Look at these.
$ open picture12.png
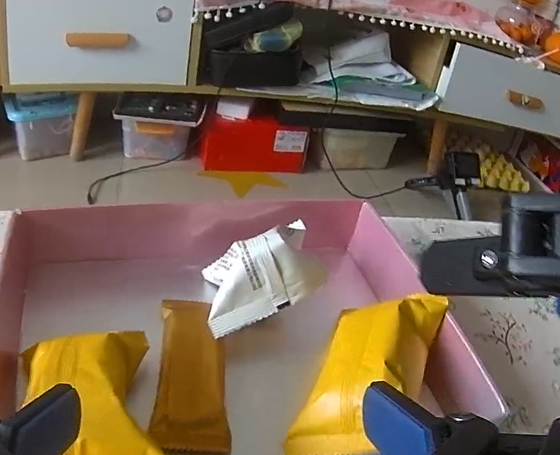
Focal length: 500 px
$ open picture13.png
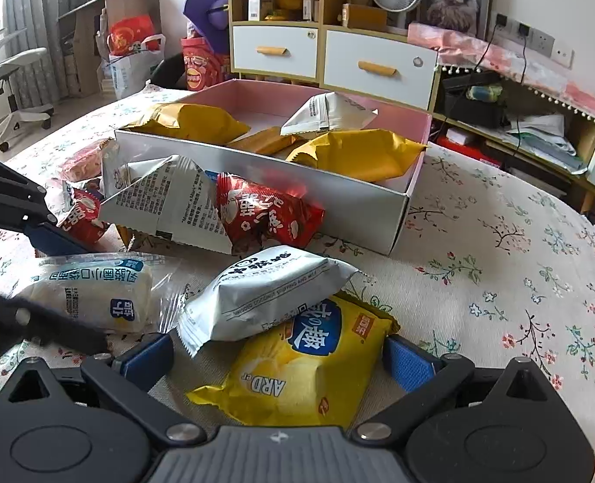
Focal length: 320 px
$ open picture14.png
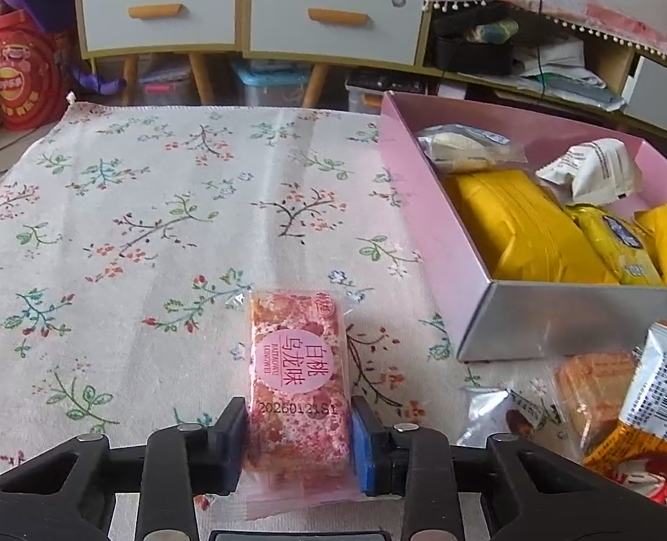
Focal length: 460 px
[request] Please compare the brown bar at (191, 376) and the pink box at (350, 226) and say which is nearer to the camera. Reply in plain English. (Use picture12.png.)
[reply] It looks like the brown bar is nearer.
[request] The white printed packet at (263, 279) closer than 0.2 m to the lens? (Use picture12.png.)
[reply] no
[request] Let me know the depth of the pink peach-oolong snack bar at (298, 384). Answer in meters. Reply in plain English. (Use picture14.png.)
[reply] About 0.136 m.
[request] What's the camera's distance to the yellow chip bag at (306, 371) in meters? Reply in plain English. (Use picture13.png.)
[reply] It's 0.115 m away.
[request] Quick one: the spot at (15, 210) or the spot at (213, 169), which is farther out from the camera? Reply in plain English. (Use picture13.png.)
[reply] Looks like the spot at (213, 169).
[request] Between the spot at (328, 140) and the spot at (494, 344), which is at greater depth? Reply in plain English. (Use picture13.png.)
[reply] The spot at (328, 140), I'd say.
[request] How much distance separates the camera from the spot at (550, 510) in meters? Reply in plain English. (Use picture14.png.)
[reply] 0.062 m, roughly.
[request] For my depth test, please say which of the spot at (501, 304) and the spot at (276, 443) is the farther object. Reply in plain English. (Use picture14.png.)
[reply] The spot at (501, 304) is more distant.
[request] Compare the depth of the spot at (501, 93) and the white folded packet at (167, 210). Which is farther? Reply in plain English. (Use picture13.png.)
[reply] The spot at (501, 93) is further.
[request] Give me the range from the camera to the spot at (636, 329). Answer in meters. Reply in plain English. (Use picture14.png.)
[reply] About 0.187 m from the camera.
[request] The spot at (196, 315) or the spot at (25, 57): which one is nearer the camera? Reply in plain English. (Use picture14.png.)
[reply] It's the spot at (196, 315).
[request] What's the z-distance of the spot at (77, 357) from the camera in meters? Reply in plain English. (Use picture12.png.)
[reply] The camera is 0.205 m from the spot at (77, 357).
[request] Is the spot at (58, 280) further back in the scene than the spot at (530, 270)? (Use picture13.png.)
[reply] no
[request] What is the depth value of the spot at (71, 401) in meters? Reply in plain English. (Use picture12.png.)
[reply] About 0.118 m.
